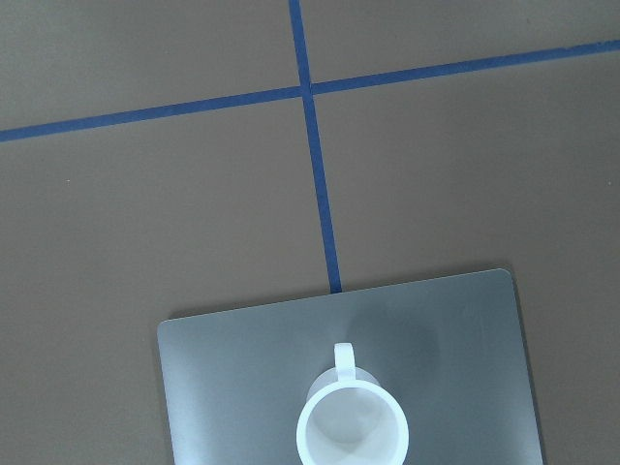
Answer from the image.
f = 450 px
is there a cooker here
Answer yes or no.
no
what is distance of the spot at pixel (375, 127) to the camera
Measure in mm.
about 402 mm
